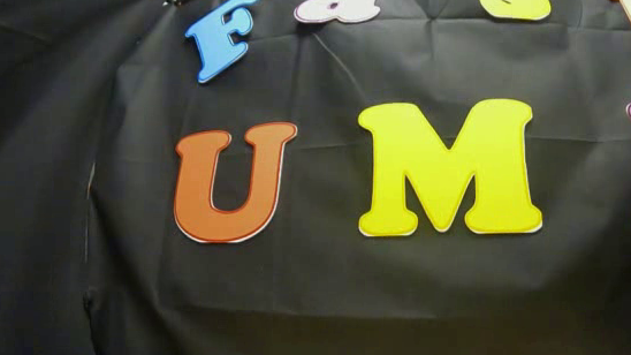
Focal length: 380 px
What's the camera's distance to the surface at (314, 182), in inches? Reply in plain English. The depth of the surface at (314, 182) is 27.5 inches.
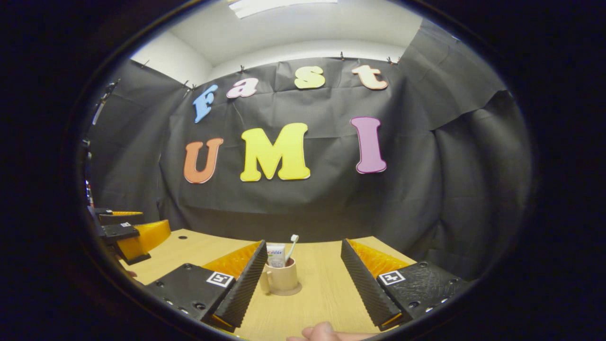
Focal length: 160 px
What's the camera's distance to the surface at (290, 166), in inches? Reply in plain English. The depth of the surface at (290, 166) is 27.7 inches.
